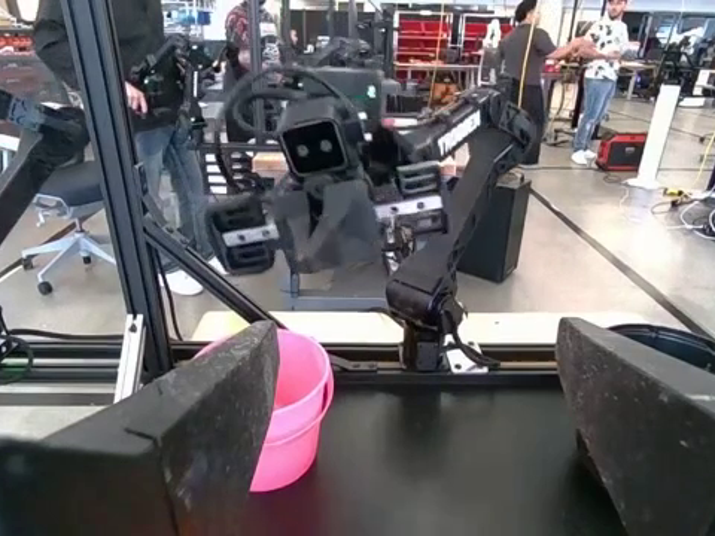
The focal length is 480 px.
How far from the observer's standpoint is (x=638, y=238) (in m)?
3.395

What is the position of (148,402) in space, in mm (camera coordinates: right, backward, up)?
(-29, -69, -19)

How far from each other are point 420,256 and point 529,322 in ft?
0.930

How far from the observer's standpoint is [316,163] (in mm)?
368

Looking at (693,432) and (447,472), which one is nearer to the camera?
(693,432)

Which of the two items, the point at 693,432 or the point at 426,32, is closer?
the point at 693,432

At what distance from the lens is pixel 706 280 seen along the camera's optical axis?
2.788 meters

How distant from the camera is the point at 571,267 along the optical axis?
2.939m

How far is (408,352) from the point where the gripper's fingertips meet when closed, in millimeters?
558

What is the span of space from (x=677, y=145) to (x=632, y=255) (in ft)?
8.433

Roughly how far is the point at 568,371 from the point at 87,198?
2774mm

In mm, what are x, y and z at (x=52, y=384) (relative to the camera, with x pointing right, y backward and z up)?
(-405, -649, -156)

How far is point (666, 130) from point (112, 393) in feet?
15.780

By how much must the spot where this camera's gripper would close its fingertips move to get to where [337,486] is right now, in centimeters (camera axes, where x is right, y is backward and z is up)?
(-3.3, -39.5, -21.0)

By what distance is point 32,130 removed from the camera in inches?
23.95

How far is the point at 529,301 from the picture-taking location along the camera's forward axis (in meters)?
2.530

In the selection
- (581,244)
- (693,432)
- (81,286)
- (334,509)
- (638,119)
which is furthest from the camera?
(638,119)

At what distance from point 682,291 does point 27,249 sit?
3.749 metres

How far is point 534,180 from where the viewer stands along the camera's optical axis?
4.687 m

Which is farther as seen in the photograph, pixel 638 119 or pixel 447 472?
pixel 638 119

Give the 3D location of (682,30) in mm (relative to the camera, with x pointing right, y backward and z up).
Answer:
(3103, -4461, 2259)

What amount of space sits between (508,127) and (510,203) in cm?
202.7

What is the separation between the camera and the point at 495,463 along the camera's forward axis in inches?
20.88

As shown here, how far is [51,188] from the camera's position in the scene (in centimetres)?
242.5

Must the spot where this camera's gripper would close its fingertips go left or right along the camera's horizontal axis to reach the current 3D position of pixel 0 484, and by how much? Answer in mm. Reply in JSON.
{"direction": "left", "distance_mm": 40}

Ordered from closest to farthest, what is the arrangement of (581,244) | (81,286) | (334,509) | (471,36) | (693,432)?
(693,432) < (334,509) < (81,286) < (581,244) < (471,36)

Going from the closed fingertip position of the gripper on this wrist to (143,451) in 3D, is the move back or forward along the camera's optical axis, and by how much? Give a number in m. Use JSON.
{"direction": "back", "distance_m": 0.052}
